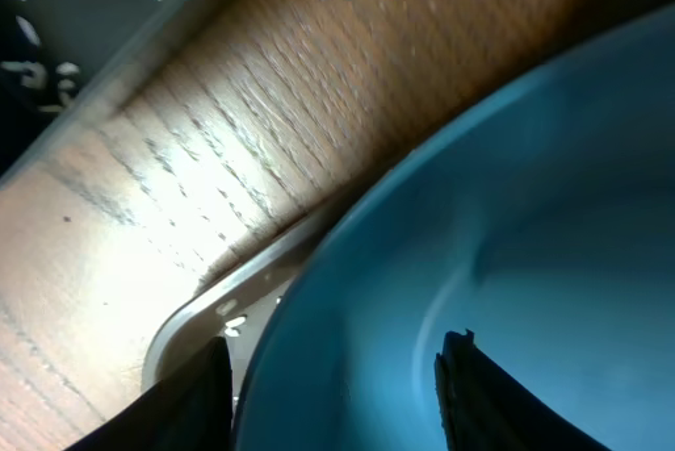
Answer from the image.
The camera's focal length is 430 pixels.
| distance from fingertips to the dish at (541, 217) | 68 mm |
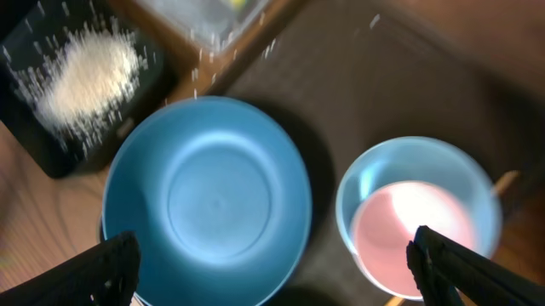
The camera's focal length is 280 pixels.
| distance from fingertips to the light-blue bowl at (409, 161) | 192 mm |
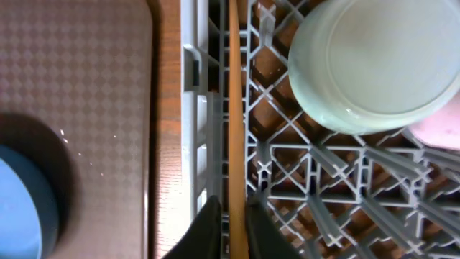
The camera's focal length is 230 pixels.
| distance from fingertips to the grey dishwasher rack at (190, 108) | 90 mm |
